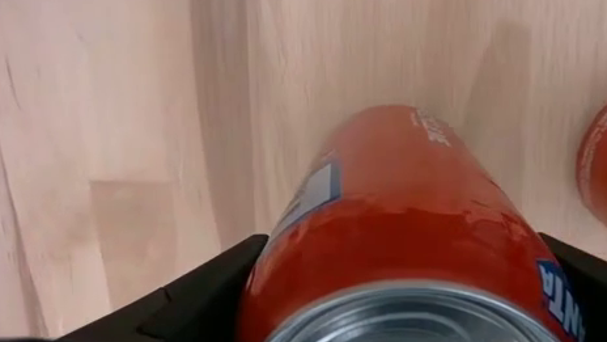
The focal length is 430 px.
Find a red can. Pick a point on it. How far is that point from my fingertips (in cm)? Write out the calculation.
Where the fingertips would meet: pixel (404, 250), depth: about 10.9 cm
Red can: pixel (404, 254), depth: about 6.7 cm
Forward = object depth - fingertip depth = 6.7 - 10.9 = -4.2 cm
Right of the fingertips: about -0.4 cm
Down from the fingertips: about -0.6 cm
Straight-line distance = sqrt(forward^2 + right^2 + down^2) = sqrt((-4.2)^2 + (-0.4)^2 + (-0.6)^2) = 4.3 cm
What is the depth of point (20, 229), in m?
0.240
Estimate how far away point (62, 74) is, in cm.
21.2
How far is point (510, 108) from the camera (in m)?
0.165
